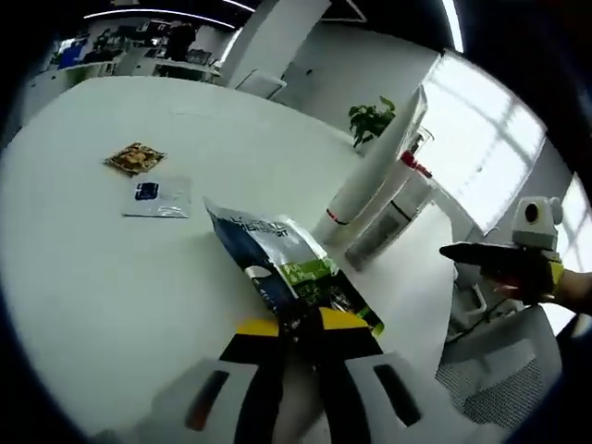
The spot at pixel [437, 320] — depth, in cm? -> 20.6 centimetres
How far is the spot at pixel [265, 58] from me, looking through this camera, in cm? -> 196.7 centimetres
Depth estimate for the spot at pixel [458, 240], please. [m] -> 1.701 metres
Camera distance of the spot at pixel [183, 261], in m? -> 0.120 metres
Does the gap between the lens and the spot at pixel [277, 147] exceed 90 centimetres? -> no
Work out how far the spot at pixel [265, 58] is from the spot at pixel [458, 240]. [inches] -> 133.2 inches
